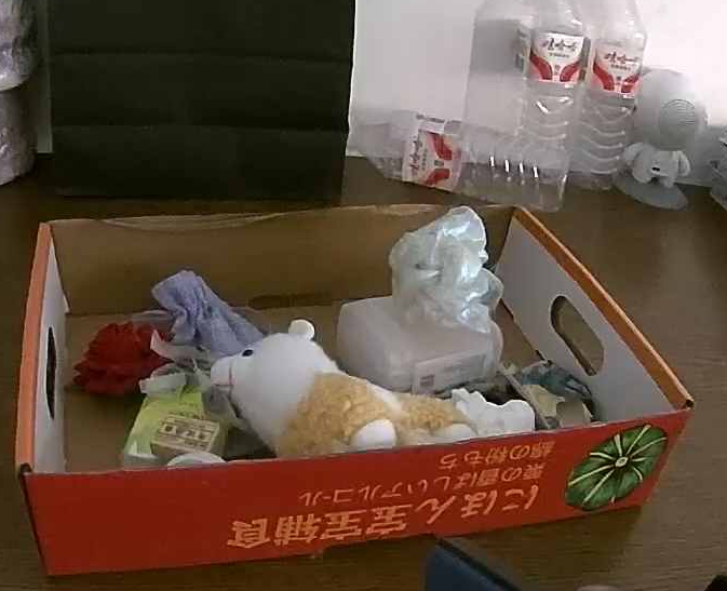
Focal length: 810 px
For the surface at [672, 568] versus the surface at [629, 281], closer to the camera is the surface at [672, 568].
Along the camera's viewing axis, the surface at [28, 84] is seventy centimetres out.
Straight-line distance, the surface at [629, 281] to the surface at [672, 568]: thirty-one centimetres.
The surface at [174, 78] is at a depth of sixty-five centimetres.
